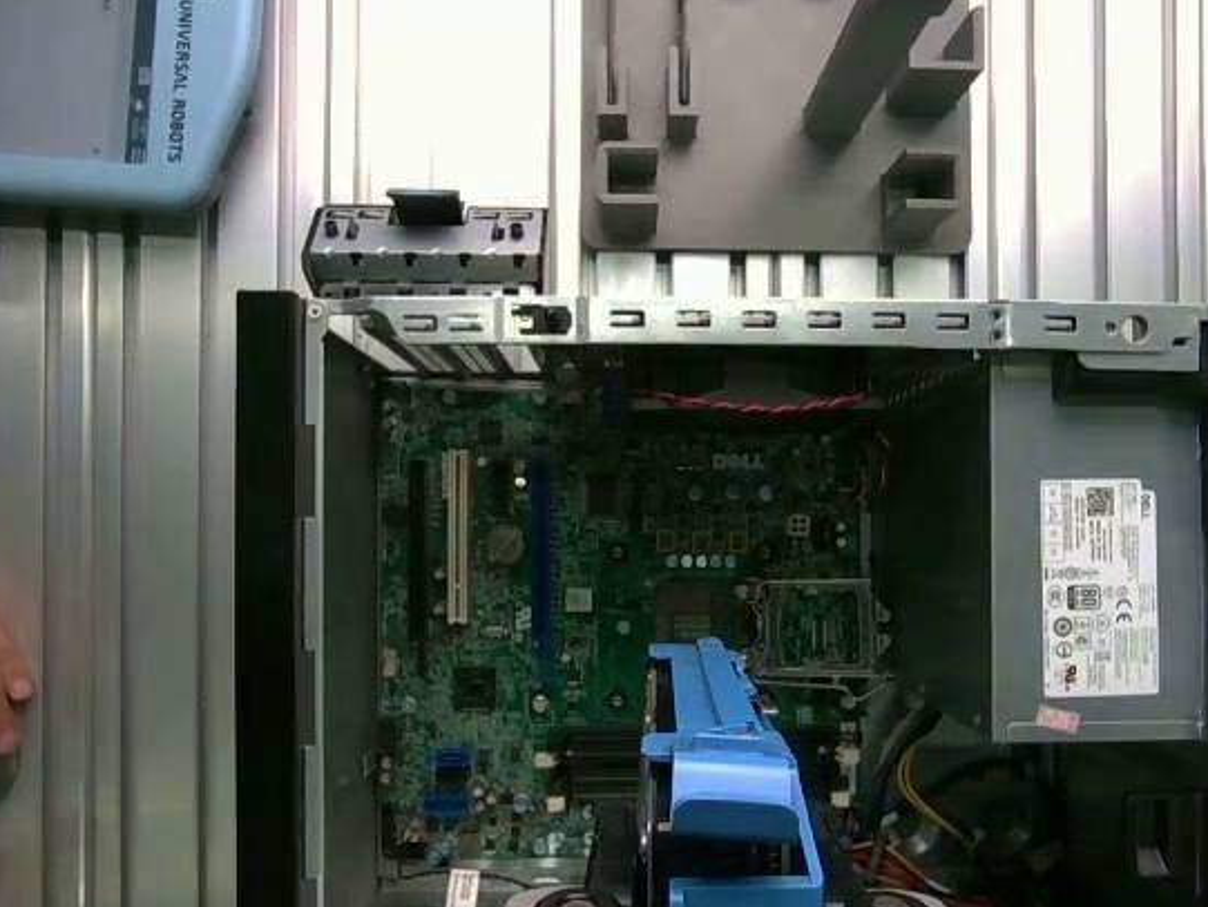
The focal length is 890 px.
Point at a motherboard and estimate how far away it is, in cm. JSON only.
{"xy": [559, 535], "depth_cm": 44.7}
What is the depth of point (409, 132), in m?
0.463
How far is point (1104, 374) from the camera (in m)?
0.305
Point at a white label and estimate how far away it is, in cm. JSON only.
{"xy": [1099, 523], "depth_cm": 31.4}
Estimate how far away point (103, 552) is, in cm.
45.4
